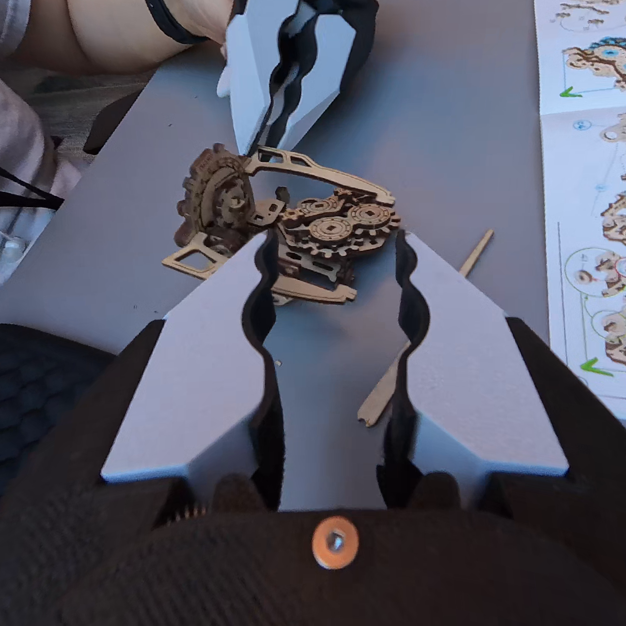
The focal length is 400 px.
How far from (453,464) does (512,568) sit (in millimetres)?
19

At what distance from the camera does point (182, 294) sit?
0.234 metres

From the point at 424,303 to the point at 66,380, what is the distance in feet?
0.633

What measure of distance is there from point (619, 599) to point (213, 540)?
0.049 m

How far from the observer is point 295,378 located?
0.188 metres

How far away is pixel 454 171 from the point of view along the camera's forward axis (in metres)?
0.199

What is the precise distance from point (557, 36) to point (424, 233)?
14.8 cm

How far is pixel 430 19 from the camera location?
25.6 cm

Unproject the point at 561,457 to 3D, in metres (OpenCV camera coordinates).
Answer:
(0.040, 0.023, 0.064)

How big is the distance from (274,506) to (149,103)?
33.8cm

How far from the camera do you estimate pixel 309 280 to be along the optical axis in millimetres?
194

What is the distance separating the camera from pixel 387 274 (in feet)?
0.626

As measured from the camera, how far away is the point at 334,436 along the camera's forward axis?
0.562 feet

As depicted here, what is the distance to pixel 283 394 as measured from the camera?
0.187 metres

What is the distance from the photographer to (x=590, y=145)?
0.172 metres

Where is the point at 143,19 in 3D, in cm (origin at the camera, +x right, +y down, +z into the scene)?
(-13.9, -24.4, 31.3)

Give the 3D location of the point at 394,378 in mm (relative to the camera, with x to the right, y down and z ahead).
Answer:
(35, 26, 168)
